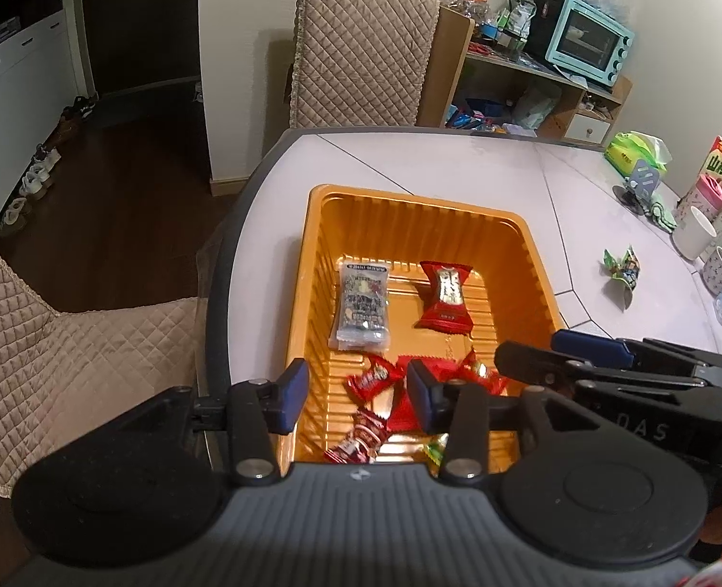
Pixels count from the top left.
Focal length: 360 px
How far is it from the surface at 226,372 over to the surface at 541,358?
1. 9.0 inches 2. 17.0 inches 3. 32.4 inches
-> 1
How far is it from the surface at 243,137 over to the surface at 199,113?
1. 17.8 inches 2. 36.1 inches
-> 2
How far is it from the surface at 476,29 over to the surface at 478,540?
1. 84.9 inches 2. 32.8 inches 3. 52.7 inches
-> 3
